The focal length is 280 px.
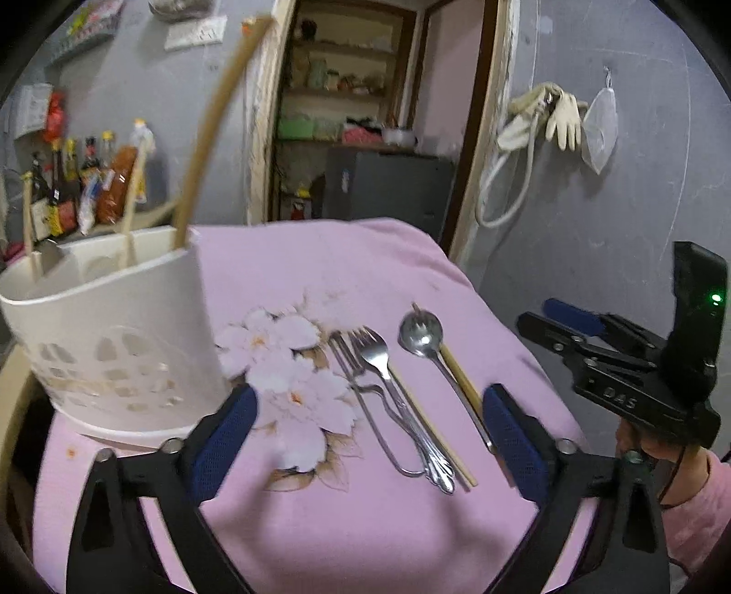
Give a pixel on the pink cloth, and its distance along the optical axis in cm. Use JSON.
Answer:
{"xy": [366, 526], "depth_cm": 12.8}

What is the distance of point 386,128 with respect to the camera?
1315 millimetres

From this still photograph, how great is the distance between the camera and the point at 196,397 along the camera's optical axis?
134mm

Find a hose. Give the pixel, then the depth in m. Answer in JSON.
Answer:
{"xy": [529, 162], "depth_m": 0.660}

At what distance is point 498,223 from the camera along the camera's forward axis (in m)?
0.831

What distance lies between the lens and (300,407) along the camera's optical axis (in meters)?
0.192

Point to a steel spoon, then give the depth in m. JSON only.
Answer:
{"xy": [421, 336], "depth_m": 0.259}

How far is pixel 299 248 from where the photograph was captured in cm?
40.5

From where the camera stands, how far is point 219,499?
122mm

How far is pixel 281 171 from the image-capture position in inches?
70.51

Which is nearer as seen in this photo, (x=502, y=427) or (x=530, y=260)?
(x=502, y=427)

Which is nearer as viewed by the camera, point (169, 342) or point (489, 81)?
point (169, 342)

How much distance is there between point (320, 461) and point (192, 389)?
0.091m

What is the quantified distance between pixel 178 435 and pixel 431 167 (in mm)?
1308

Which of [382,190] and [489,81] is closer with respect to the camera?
[489,81]

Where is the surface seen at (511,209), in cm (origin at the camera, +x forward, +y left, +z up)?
(80.7, -48.0, 33.2)

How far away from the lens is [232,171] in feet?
2.077

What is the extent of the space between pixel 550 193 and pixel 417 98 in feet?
4.368

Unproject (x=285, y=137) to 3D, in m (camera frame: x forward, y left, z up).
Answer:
(1.544, 0.539, 1.123)

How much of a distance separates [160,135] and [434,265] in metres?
0.774

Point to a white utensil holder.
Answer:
[114,347]
